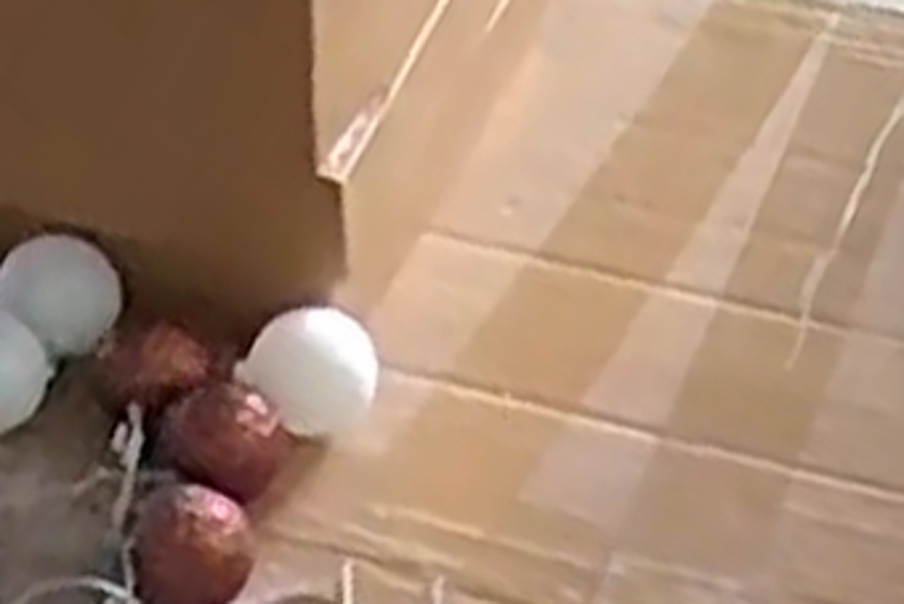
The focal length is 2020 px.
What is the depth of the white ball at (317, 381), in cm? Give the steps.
Edges: (273, 318), (361, 420)
Real size ≈ 4.2 cm
Size in the image = sqrt((361 - 273)^2 + (420 - 318)^2) = 135 px
Depth = focal length * real size / size in the image = 2020 * 4.2 / 135 = 62.8 cm
